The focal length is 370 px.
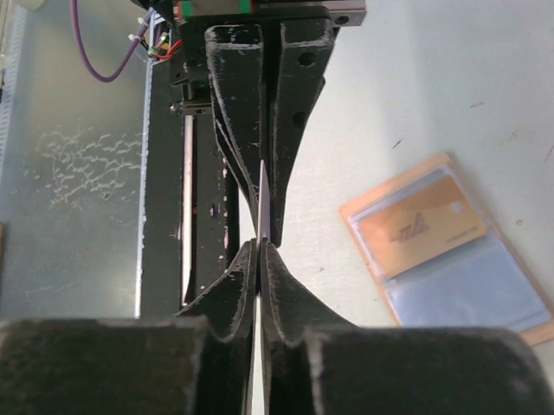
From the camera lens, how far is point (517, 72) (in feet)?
1.03

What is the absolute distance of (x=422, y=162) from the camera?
0.33m

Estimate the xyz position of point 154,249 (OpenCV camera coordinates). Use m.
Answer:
(-0.145, 0.050, 0.435)

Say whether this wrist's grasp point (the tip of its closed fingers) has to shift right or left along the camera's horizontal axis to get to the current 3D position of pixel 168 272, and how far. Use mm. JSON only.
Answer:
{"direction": "left", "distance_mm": 116}

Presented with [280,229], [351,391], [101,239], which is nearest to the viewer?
[351,391]

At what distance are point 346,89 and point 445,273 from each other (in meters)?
0.20

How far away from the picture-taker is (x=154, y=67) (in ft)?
1.67

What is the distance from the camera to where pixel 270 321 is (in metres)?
0.07

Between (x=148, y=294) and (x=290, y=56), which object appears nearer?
(x=290, y=56)

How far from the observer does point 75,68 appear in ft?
1.96

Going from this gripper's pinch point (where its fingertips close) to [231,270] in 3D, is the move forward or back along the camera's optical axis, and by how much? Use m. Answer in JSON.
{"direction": "back", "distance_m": 0.037}

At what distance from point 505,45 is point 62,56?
0.65 meters

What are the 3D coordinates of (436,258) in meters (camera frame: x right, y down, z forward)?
(0.127, 0.040, 0.302)

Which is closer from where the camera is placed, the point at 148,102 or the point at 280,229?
the point at 280,229

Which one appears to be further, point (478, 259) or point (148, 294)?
point (148, 294)

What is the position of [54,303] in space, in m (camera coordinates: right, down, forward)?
(-0.304, 0.132, 0.494)

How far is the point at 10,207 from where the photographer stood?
591mm

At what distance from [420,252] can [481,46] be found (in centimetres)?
19.1

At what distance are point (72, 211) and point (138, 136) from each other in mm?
149

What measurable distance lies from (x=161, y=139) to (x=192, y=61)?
12.82 inches

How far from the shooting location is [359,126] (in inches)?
14.33

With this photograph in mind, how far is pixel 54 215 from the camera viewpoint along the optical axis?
0.53 m

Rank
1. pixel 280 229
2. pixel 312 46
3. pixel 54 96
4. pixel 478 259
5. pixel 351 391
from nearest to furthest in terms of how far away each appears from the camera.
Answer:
1. pixel 351 391
2. pixel 312 46
3. pixel 280 229
4. pixel 478 259
5. pixel 54 96

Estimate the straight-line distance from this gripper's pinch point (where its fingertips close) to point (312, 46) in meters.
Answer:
0.08

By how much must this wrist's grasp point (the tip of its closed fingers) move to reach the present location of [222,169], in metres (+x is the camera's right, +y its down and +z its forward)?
(-0.054, -0.061, 0.272)

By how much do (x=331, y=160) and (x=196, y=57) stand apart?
0.23 m

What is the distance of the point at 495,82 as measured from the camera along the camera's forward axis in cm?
32.0
